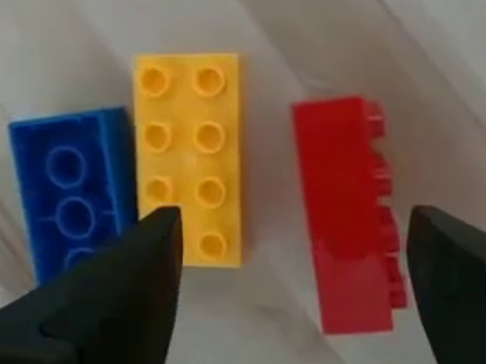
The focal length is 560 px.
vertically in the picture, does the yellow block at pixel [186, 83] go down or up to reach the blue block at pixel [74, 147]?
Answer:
down
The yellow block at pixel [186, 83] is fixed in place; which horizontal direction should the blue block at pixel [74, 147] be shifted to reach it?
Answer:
right
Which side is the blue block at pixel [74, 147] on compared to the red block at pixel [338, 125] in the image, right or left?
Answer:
left
